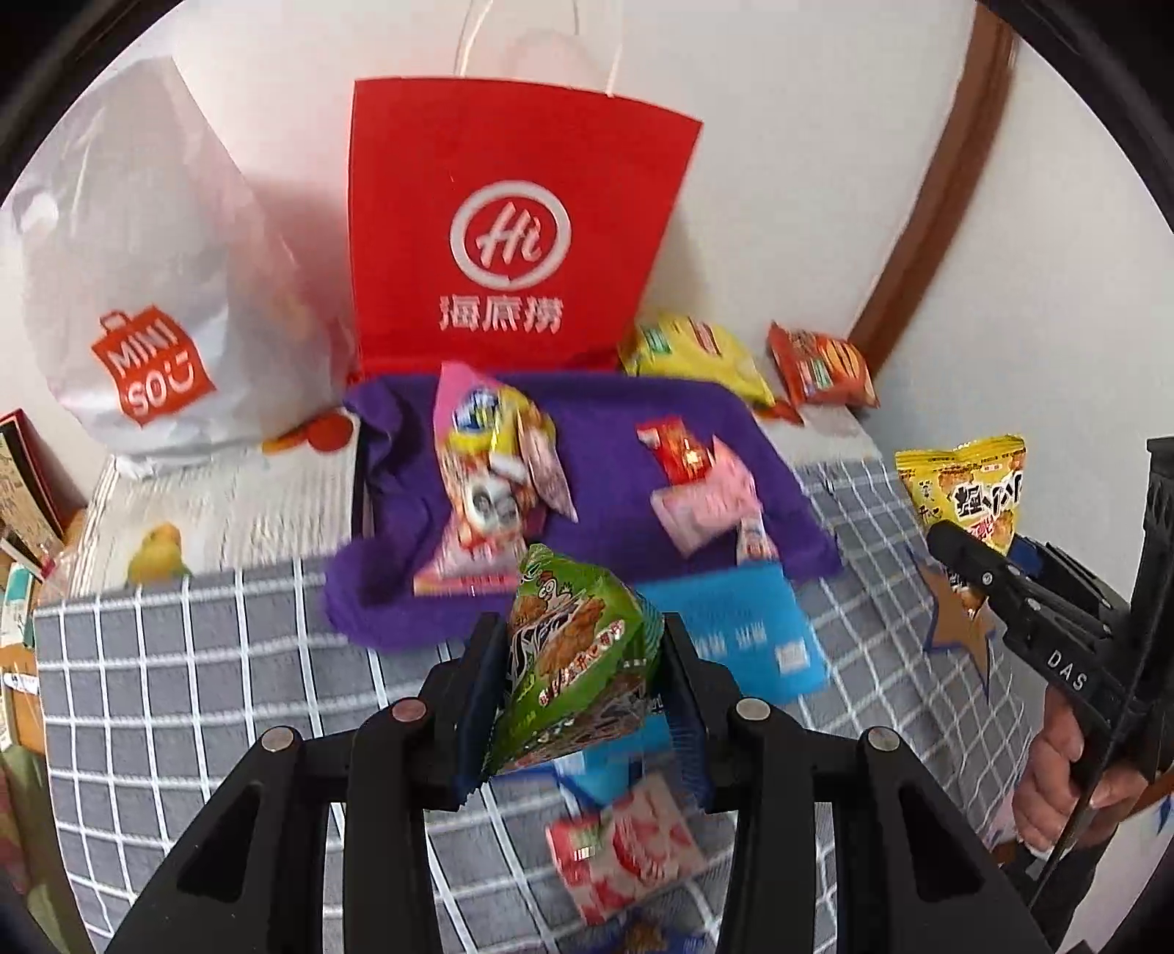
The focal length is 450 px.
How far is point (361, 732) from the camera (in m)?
0.065
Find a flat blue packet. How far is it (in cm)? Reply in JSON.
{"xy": [742, 632], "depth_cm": 22.7}
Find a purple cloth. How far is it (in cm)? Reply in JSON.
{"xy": [610, 434], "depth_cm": 38.2}
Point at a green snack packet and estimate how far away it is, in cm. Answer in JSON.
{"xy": [573, 683], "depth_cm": 8.7}
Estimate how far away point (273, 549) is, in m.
0.256
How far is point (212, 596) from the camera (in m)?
0.211
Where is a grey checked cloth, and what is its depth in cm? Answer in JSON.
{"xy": [221, 661], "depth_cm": 19.6}
